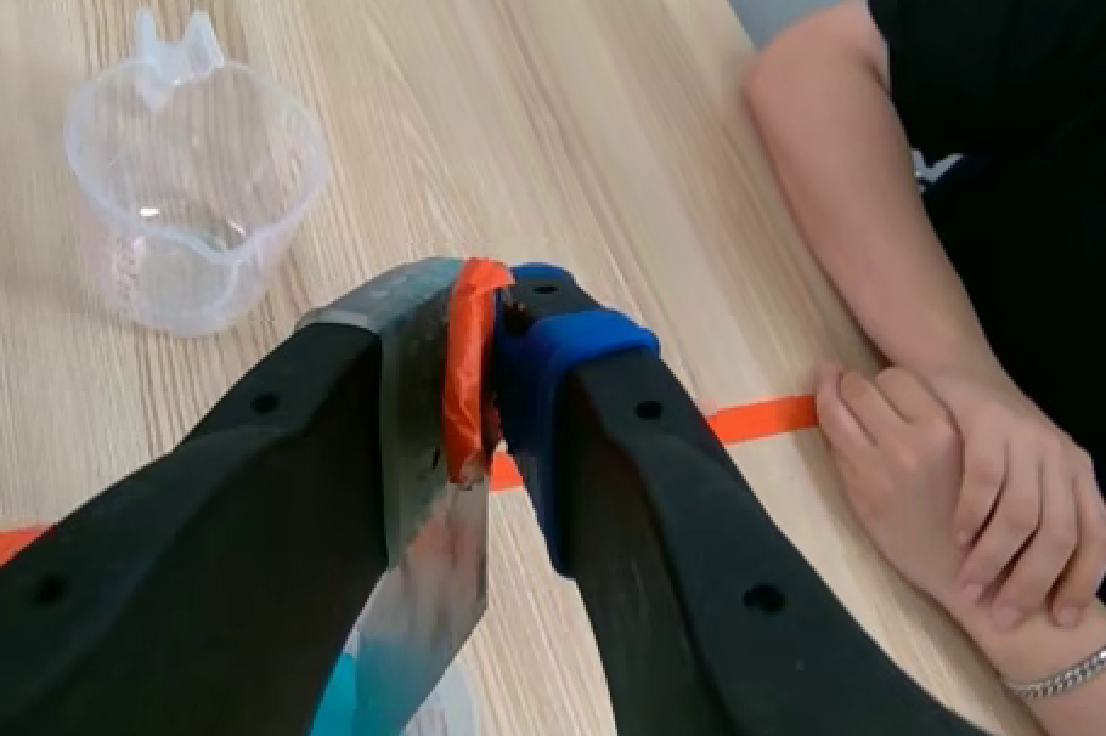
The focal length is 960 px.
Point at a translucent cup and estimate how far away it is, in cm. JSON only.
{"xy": [198, 161], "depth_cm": 43.1}
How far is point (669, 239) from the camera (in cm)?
57.1
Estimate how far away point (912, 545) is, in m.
0.489
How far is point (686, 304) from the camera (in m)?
0.546
